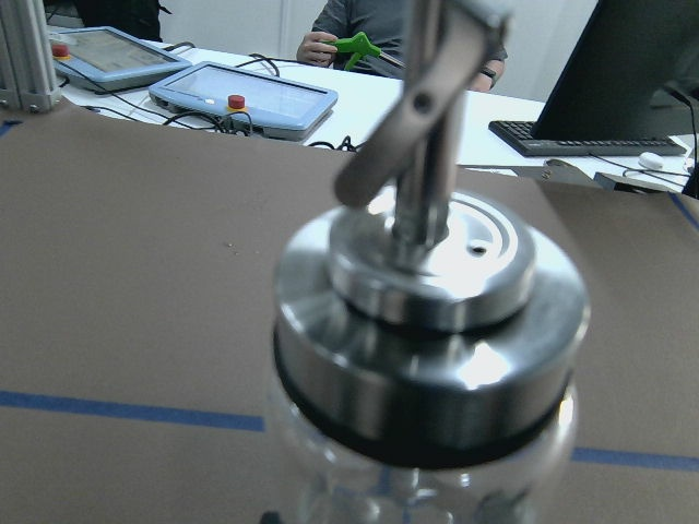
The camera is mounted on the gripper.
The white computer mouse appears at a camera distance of 1022 millimeters.
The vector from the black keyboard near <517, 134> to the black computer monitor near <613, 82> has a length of 380 millimeters.
